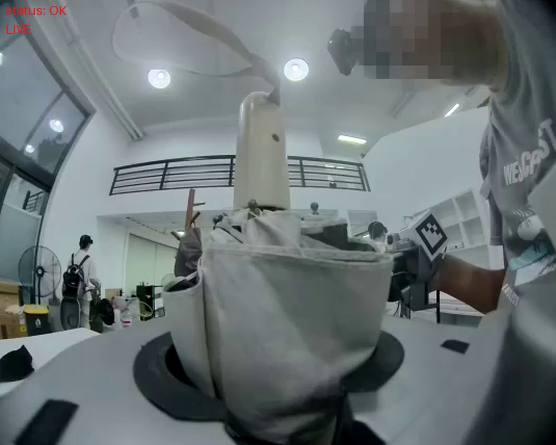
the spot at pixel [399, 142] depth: 7.2 feet
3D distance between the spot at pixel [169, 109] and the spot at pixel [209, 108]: 3.3 feet
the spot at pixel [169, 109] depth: 9.0 feet
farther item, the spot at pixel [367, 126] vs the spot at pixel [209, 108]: The spot at pixel [367, 126]
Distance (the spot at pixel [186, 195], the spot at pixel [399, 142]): 12.9 feet
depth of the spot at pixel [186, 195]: 8.5 feet
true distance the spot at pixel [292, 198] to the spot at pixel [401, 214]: 6.3 feet
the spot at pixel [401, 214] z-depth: 7.4 feet
